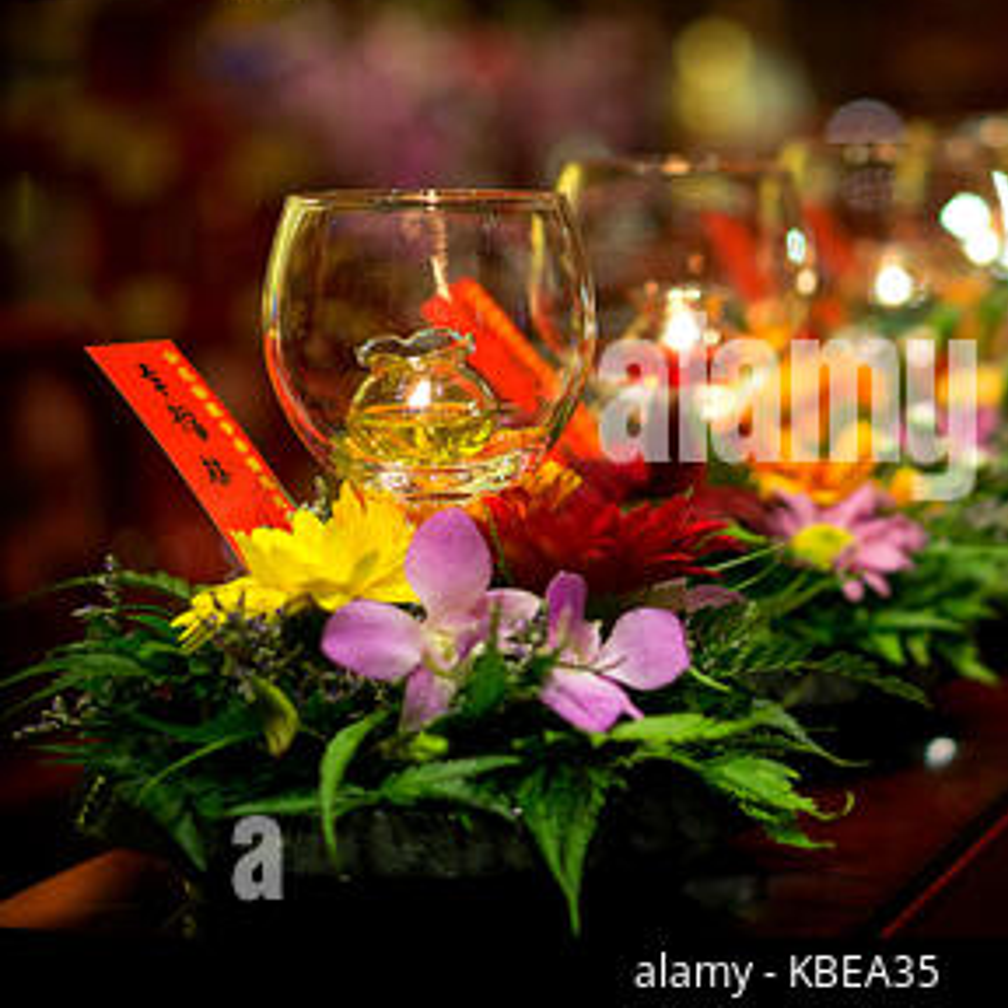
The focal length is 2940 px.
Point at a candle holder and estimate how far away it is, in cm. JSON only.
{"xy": [428, 334], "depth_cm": 85.5}
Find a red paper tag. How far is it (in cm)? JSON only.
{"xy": [197, 435], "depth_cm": 87.8}
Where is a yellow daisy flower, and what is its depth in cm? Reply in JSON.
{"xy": [313, 565], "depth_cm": 80.7}
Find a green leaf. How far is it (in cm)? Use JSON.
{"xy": [565, 824], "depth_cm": 77.3}
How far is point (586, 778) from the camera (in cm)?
78.2
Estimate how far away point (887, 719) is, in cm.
99.7
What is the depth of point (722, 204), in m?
1.14
